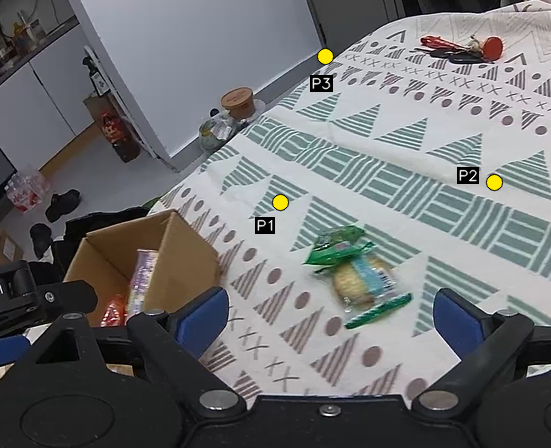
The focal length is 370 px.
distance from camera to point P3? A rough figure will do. approximately 1.7 m
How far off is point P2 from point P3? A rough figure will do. approximately 1.6 m
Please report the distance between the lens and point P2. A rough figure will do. approximately 0.3 m
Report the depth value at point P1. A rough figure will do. approximately 0.5 m
